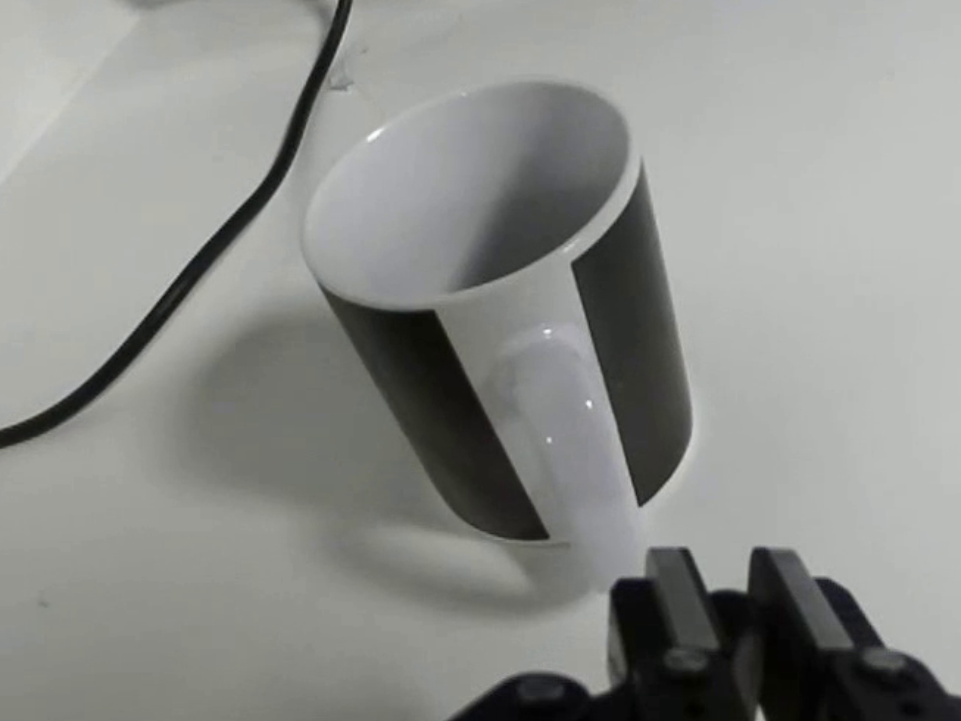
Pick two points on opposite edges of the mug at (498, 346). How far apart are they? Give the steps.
Actual size ≈ 7.8 cm
Endpoints: (372, 375), (672, 308)
Size in the image = sqrt((672 - 372)^2 + (375 - 308)^2) = 307 px
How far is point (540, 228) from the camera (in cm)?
31.5
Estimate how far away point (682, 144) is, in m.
0.42
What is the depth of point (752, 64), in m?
0.44
